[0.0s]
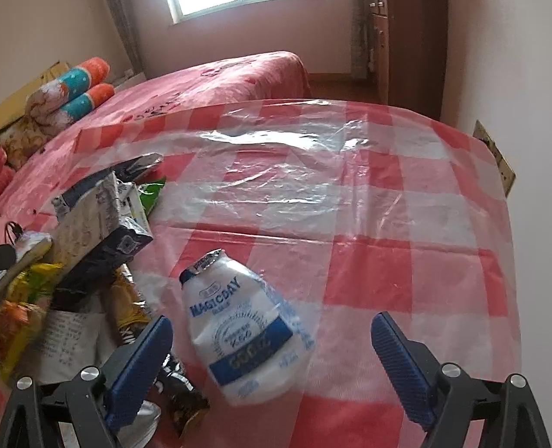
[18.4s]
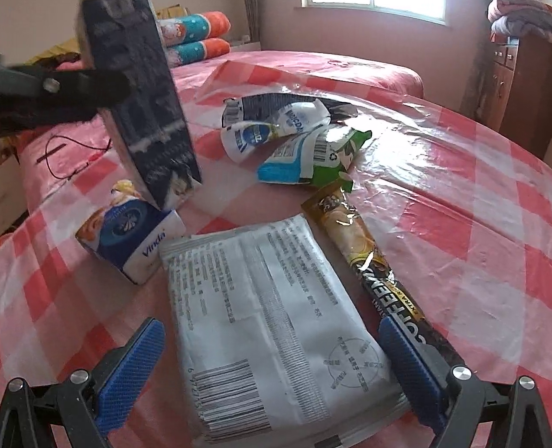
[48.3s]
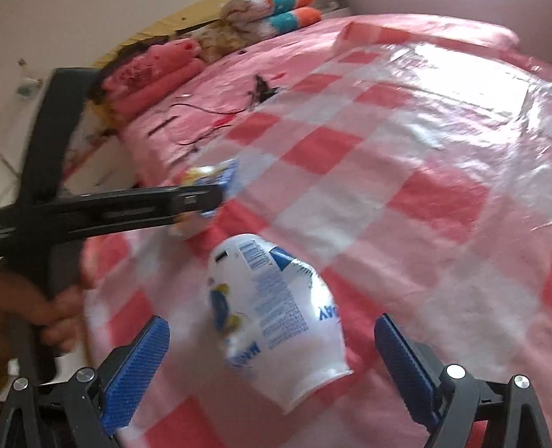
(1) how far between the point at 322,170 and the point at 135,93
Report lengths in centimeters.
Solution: 158.6cm
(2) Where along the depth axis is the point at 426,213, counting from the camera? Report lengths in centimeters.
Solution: 14.5cm
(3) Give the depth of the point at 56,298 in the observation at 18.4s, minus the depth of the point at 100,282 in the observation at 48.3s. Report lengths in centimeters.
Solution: -8.6cm
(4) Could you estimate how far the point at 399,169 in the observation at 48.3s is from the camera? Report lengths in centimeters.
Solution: 17.5cm
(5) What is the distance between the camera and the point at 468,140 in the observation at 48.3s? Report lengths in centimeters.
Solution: 16.6cm
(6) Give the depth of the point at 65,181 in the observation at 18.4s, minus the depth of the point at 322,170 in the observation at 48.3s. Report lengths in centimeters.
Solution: 28.8cm
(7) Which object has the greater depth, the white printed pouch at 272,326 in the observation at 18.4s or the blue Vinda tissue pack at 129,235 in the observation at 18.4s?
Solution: The blue Vinda tissue pack
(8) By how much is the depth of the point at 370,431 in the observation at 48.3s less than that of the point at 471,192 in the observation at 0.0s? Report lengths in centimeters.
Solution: 11.6cm
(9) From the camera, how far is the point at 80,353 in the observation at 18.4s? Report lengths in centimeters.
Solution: 11.6cm
